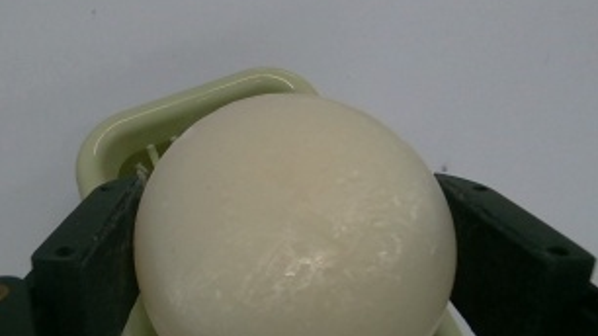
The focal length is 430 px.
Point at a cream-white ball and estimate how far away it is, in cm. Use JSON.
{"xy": [296, 235], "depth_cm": 7.3}
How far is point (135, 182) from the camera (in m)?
0.093
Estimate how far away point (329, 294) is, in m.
0.070
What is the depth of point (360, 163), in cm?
8.0
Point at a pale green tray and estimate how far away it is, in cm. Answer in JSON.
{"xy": [126, 143], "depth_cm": 14.2}
